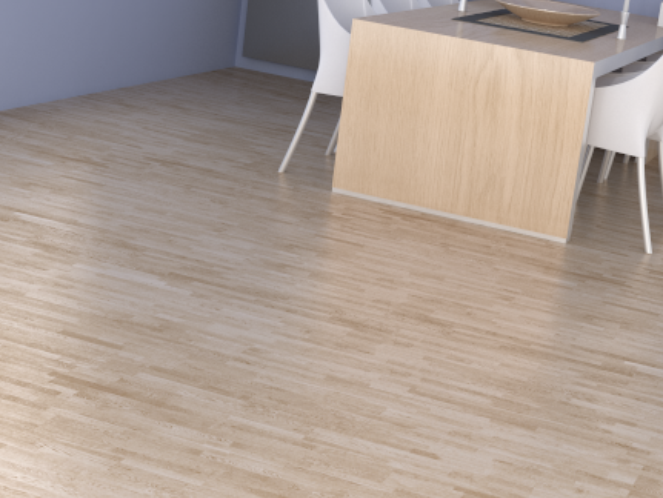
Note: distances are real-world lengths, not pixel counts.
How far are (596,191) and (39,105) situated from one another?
264 cm

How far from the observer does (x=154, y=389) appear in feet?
11.4

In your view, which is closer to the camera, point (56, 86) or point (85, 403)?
point (85, 403)

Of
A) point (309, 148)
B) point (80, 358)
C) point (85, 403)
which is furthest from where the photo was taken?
point (309, 148)

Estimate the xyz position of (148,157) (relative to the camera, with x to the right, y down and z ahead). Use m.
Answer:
(-0.76, -0.39, 5.82)

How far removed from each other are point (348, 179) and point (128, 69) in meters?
2.12

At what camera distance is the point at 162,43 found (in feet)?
24.6

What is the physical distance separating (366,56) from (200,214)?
3.13 feet

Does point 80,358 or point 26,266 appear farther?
point 26,266

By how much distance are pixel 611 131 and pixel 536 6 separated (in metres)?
1.30

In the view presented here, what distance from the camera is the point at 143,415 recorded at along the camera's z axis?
3336 millimetres

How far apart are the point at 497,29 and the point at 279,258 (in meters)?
1.65

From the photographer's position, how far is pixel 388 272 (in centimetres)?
464

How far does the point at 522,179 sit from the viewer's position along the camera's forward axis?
17.3 feet

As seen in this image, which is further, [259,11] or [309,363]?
[259,11]

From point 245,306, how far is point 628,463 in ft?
4.33

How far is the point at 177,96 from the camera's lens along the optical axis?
7.19m

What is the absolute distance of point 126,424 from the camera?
3.28m

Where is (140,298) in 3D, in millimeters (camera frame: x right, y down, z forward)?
(-555, 143, 4120)

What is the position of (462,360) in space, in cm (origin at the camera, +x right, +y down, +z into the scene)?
(37, 32, 391)

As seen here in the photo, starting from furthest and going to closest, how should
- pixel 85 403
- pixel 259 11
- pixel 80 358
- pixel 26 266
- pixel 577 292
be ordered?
pixel 259 11, pixel 577 292, pixel 26 266, pixel 80 358, pixel 85 403

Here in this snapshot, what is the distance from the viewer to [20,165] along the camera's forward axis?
5.46 meters

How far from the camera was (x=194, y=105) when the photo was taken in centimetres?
701
